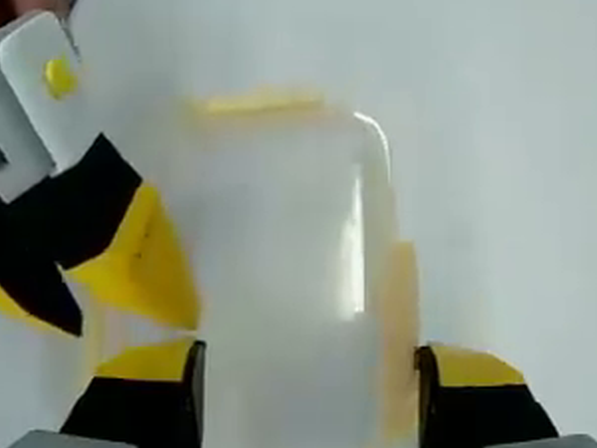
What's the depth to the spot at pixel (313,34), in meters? The spot at pixel (313,34) sits about 0.248 meters away.
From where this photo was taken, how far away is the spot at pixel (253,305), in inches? 8.2 inches or so.
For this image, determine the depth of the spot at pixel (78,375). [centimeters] Its depth is about 21.4 centimeters.
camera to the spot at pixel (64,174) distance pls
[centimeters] Somewhere near 8.3 centimeters.
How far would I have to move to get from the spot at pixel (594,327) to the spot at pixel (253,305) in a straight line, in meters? Looks like 0.176 meters.
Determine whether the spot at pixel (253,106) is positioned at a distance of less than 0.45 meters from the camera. Yep
